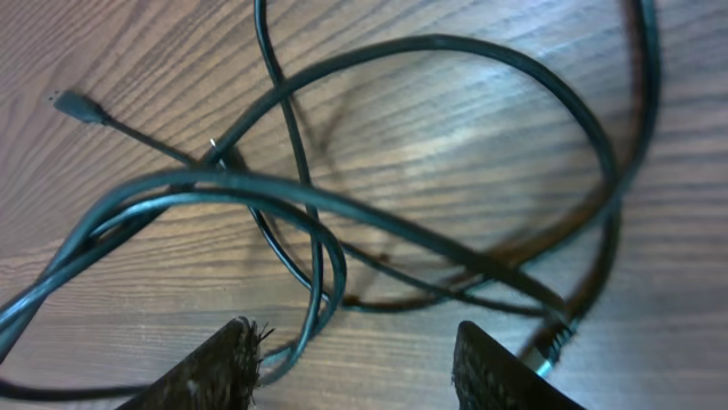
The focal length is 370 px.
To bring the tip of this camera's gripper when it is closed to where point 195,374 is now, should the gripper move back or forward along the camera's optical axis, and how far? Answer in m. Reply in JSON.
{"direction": "back", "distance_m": 0.030}

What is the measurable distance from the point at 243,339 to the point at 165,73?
19.1 centimetres

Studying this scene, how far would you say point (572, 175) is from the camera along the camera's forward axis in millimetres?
135

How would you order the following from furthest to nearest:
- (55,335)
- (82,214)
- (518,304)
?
1. (55,335)
2. (82,214)
3. (518,304)

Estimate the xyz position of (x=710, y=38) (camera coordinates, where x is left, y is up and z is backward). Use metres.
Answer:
(-0.105, 0.049, -0.110)

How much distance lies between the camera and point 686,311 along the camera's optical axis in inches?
5.13

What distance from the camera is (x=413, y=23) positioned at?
0.480 feet

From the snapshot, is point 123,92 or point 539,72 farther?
point 123,92

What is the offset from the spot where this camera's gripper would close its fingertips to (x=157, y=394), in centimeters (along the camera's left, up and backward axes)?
(3.3, 0.4, 3.6)

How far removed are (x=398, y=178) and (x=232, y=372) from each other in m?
0.11

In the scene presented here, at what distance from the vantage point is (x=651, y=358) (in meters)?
0.14

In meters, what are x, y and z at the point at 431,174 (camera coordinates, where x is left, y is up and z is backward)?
(-0.030, 0.012, -0.159)

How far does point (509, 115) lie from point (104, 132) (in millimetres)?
262

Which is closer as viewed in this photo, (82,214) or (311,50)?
(311,50)

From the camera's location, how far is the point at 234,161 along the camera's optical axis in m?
0.21

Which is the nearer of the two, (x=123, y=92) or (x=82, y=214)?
(x=123, y=92)

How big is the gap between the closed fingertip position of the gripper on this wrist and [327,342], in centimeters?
12.7

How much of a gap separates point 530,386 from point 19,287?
51.2 centimetres

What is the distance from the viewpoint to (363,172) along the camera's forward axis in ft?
0.57

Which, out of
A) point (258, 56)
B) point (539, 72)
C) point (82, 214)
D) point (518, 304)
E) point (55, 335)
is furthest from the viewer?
point (55, 335)

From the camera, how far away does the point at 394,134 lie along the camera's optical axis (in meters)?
0.16

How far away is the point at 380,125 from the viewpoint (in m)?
0.16

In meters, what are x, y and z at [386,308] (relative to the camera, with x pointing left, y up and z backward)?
(-0.013, -0.053, -0.187)

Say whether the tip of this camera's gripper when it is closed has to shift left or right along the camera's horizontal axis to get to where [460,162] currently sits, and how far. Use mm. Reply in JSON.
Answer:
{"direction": "right", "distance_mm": 41}

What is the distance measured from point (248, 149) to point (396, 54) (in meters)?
0.10

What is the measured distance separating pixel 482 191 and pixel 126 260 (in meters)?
0.27

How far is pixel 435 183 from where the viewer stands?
0.522 feet
